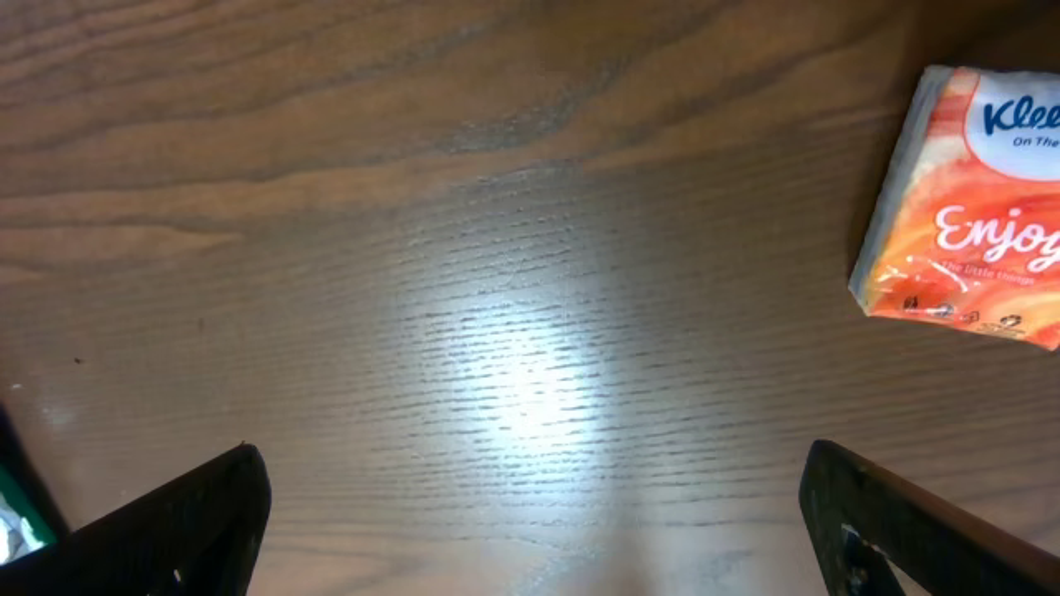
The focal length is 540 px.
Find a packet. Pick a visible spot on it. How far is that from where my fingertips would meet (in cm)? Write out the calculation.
Where the fingertips would meet: pixel (524, 492), depth ≈ 9.5 cm
Packet: pixel (958, 262), depth ≈ 14.5 cm
Forward = object depth - fingertip depth = 14.5 - 9.5 = 5.0 cm
Right of the fingertips ≈ 11.8 cm
Down from the fingertips ≈ -4.4 cm
Straight-line distance = √(forward² + right² + down²) = √(5.0² + 11.8² + (-4.4)²) = 13.5 cm
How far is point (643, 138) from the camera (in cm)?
17.9
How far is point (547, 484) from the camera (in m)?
0.242
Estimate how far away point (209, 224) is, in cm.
21.9
